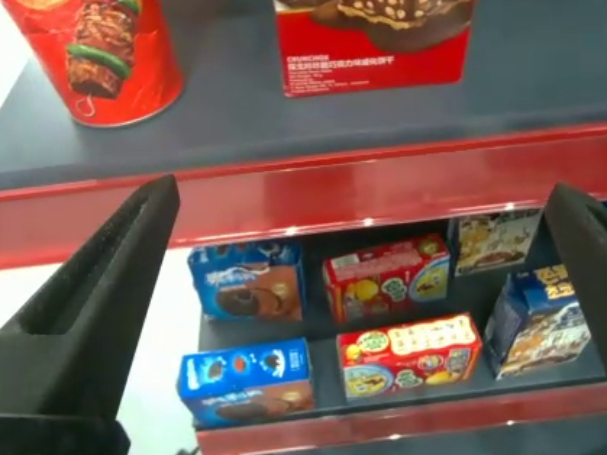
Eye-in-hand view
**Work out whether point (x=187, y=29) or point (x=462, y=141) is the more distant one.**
Point (x=187, y=29)

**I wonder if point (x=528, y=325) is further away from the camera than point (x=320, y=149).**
Yes

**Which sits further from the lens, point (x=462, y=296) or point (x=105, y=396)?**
Point (x=462, y=296)

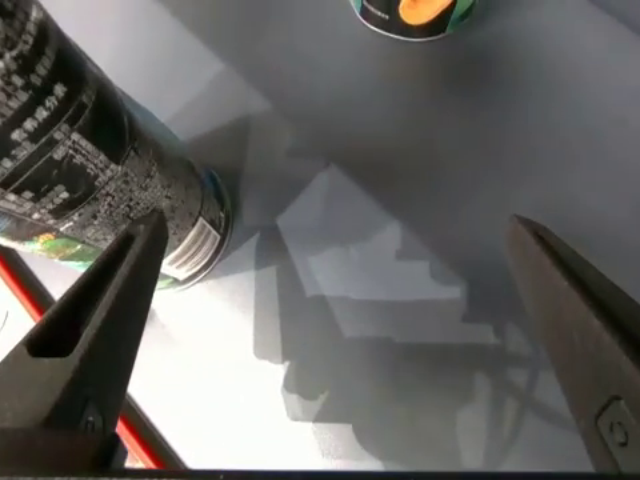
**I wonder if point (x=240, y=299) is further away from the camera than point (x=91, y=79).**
Yes

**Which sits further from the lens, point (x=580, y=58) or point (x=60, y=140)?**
Point (x=580, y=58)

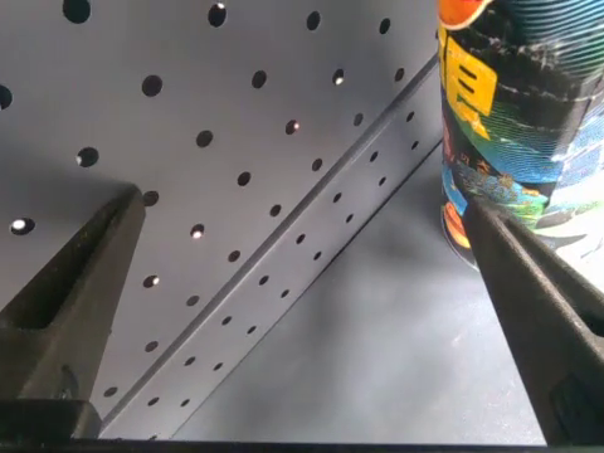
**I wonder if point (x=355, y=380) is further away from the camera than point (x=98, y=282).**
Yes

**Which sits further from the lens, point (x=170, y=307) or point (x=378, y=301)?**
Point (x=378, y=301)

